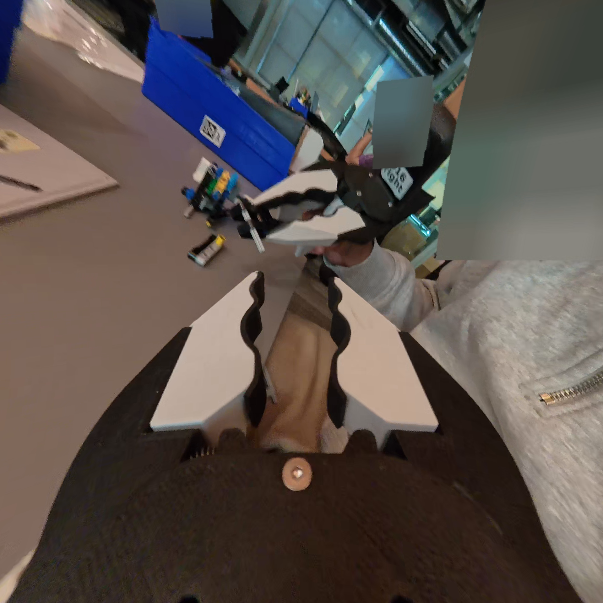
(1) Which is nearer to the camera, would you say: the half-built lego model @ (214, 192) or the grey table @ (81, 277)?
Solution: The grey table is closer to the camera.
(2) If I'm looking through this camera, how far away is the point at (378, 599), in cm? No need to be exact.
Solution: I'd estimate 4 centimeters.
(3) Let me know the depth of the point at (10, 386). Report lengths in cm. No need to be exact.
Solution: Depth: 11 centimeters.
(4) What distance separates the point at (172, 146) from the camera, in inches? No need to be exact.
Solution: It's roughly 15 inches from the lens.
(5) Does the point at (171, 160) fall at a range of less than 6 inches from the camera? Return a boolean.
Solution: false
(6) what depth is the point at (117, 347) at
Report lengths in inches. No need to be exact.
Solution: The depth is 6 inches.
